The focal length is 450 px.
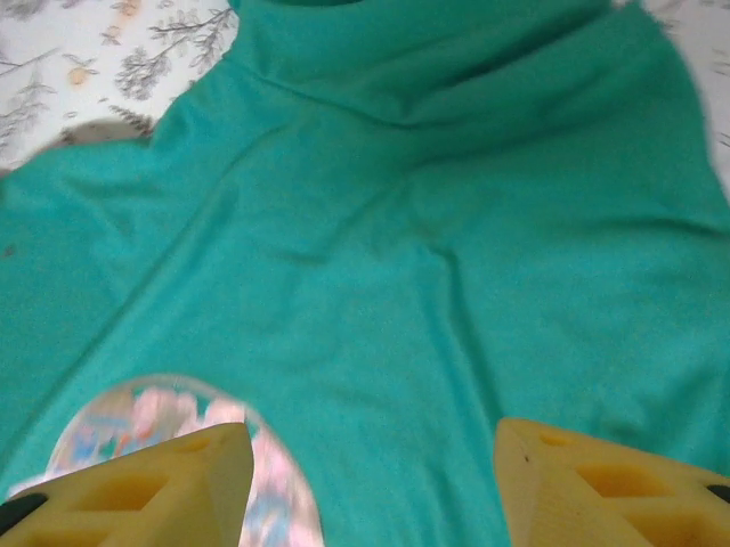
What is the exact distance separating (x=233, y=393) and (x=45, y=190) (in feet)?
0.45

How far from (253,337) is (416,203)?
8.8cm

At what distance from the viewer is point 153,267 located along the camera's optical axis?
0.656 feet

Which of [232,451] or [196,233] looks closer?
[232,451]

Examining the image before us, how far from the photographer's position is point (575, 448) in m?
0.07

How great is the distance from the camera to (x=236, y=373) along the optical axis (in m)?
0.19

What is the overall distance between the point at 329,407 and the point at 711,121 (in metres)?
0.18

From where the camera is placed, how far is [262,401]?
18.7cm

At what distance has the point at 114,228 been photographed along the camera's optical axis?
205 mm

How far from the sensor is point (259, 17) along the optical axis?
187 millimetres

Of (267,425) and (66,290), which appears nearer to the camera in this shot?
(267,425)

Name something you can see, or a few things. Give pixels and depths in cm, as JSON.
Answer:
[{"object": "cloth", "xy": [434, 228], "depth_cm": 17.3}]

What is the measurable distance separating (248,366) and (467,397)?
0.299 feet

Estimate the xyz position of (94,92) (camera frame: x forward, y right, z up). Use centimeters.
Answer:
(21.2, -13.2, 8.7)

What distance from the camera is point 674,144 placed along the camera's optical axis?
155 millimetres

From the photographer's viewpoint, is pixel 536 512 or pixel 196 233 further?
pixel 196 233

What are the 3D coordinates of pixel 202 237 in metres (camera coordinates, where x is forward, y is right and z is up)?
(0.194, -0.073, 0.016)

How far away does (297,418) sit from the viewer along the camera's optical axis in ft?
0.60
